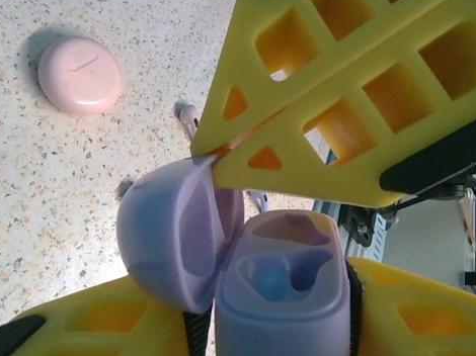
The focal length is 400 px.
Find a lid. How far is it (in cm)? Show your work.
Position in the image: (179, 224)
Edges: (150, 293), (205, 157)
Size in the image = sqrt((205 - 150)**2 + (293 - 157)**2) = 147 px
True size ~ 2.5 cm
Distance = focal length * true size / size in the image = 400 * 2.5 / 147 = 6.8 cm
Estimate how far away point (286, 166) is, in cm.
7.3
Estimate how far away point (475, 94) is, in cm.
6.3
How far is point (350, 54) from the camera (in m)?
0.068
